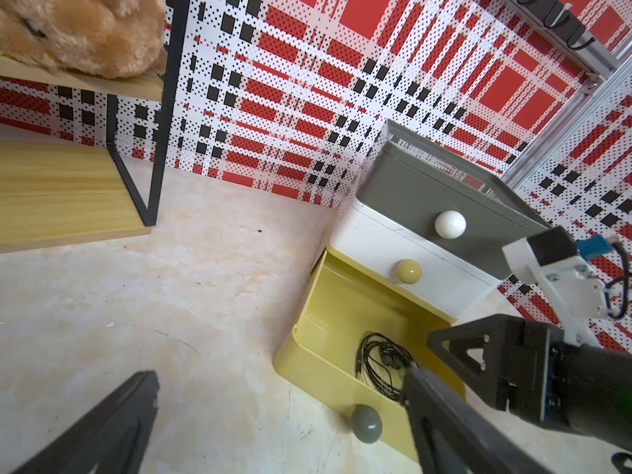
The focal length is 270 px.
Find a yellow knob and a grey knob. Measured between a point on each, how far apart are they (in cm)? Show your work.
Yellow knob: pixel (409, 271), depth ~ 32.2 cm
Grey knob: pixel (366, 424), depth ~ 24.4 cm
Offset in the image plane ~ 14.2 cm
Depth offset = 32.2 - 24.4 = 7.8 cm
Straight-line distance = sqrt(offset in the image plane**2 + depth offset**2) = sqrt(14.2**2 + 7.8**2) = 16.2 cm
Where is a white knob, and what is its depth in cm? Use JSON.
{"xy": [450, 224], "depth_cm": 28.3}
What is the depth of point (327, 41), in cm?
45.5
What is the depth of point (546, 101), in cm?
59.6
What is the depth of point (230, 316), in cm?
31.5
